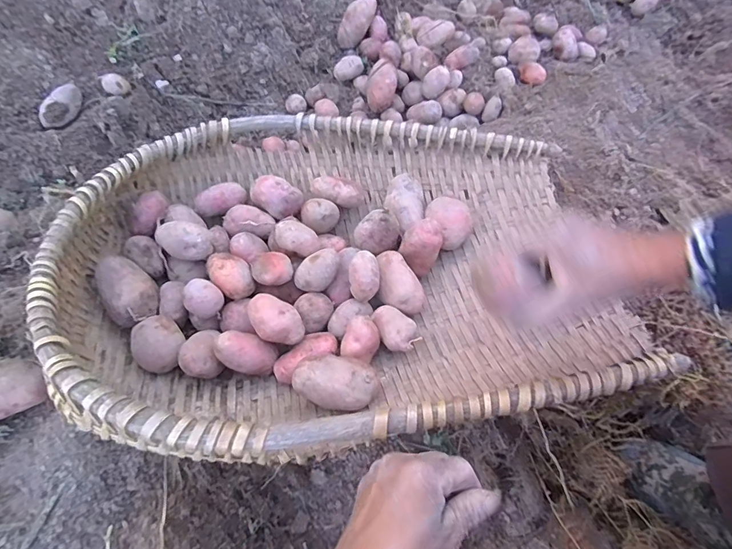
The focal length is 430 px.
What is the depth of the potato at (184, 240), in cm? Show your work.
Edges: (155, 240), (212, 240)
Actual size ~ 6.9 cm
Size in pixels = 212 - 155 = 57 px
Depth = focal length * actual size / size in pixels = 430 * 6.9 / 57 = 52.1 cm
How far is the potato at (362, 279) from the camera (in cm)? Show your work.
Edges: (364, 250), (364, 302)
Actual size ~ 6.2 cm
Size in pixels = 302 - 250 = 52 px
Depth = focal length * actual size / size in pixels = 430 * 6.2 / 52 = 51.3 cm
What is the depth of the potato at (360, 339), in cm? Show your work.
Edges: (367, 315), (354, 358)
Actual size ~ 4.9 cm
Size in pixels = sqrt((367 - 354)**2 + (358 - 315)**2) = 45 px
Depth = focal length * actual size / size in pixels = 430 * 4.9 / 45 = 46.8 cm
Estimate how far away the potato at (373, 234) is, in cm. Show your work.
Edges: (352, 234), (400, 234)
Actual size ~ 5.9 cm
Size in pixels = 400 - 352 = 48 px
Depth = focal length * actual size / size in pixels = 430 * 5.9 / 48 = 52.9 cm
